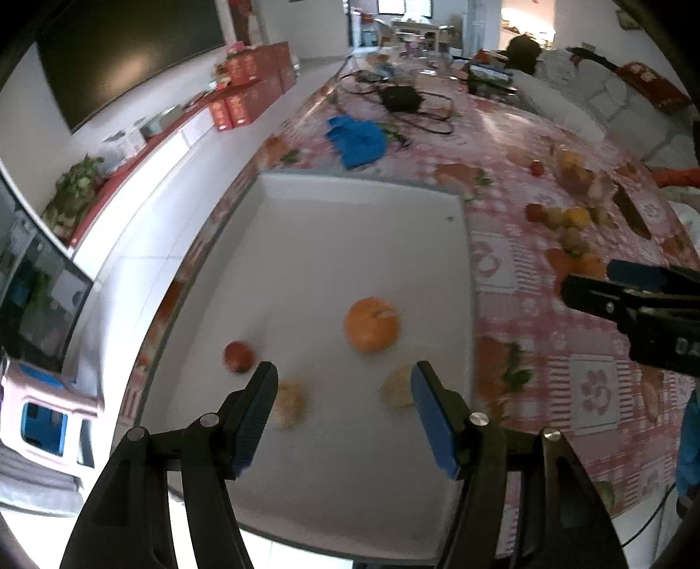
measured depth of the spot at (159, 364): 153 mm
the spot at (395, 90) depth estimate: 366 mm
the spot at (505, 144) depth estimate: 335 mm
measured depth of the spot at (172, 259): 973 mm
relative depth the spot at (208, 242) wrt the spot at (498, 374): 34 mm
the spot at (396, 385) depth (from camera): 161 mm
